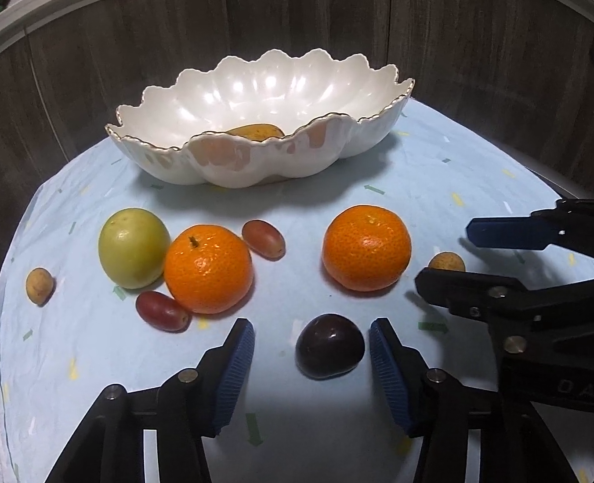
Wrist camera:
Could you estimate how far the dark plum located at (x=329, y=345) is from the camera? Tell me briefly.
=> 9.7 cm or so.
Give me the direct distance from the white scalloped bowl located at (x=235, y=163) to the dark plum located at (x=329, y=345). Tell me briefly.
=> 10.4 cm
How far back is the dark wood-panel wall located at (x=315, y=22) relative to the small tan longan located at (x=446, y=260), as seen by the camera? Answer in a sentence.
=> The dark wood-panel wall located at (x=315, y=22) is farther by 26.8 cm.
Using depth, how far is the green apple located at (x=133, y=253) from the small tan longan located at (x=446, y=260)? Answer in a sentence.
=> That's roughly 16.4 cm.
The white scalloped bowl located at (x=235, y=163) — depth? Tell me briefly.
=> Roughly 14.1 cm from the viewpoint.
